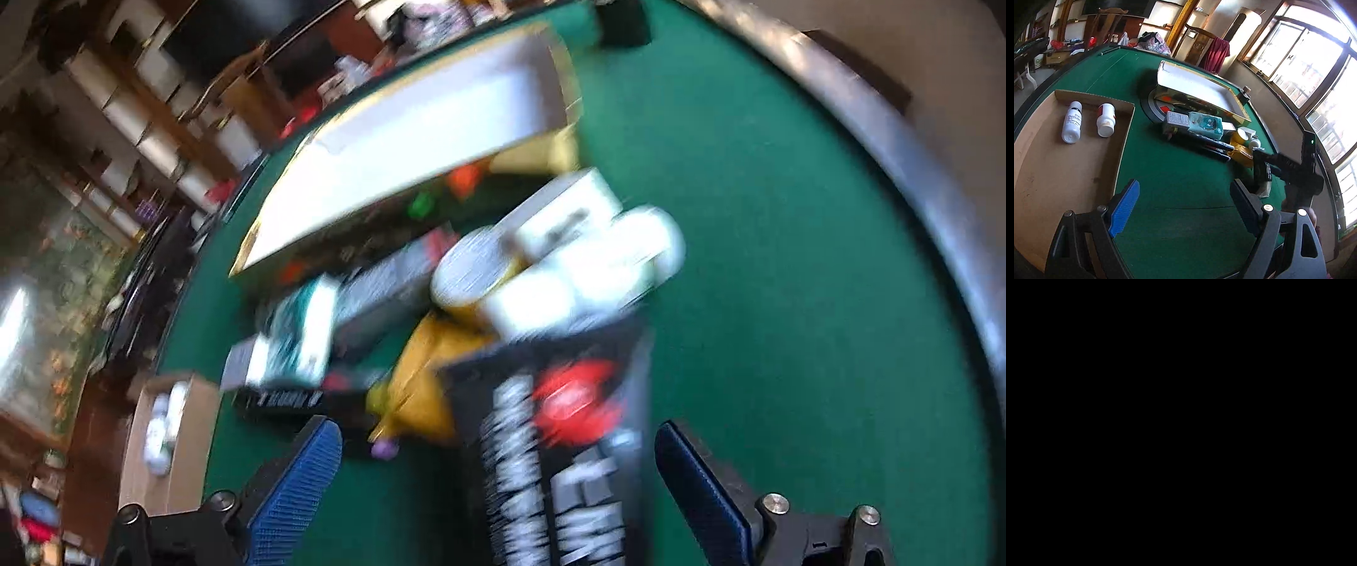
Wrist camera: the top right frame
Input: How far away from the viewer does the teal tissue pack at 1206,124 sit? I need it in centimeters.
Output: About 27.5 cm.
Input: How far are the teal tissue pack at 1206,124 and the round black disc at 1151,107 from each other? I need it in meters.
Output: About 0.132 m.
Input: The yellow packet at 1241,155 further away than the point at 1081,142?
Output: Yes.
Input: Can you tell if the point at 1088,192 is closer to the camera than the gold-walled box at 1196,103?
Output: Yes.
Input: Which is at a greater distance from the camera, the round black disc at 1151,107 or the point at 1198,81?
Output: The point at 1198,81.
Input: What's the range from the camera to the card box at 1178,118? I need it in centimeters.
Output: About 25.7 cm.
